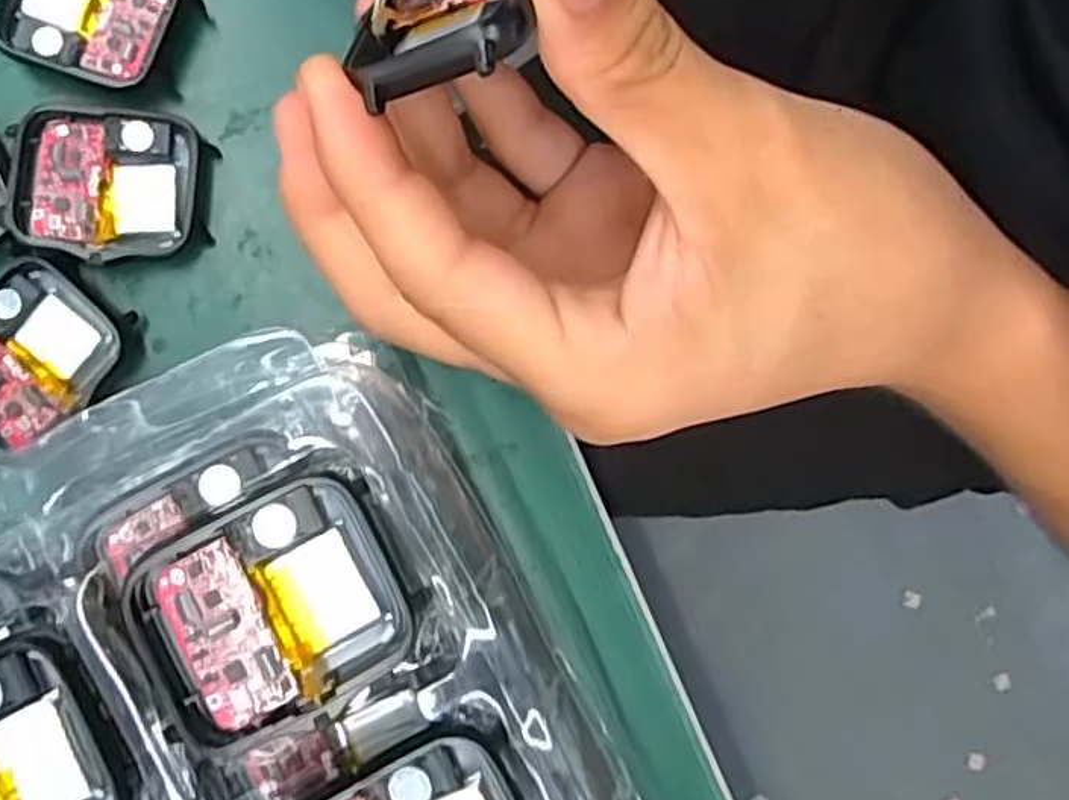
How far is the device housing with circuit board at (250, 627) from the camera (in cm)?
15.0
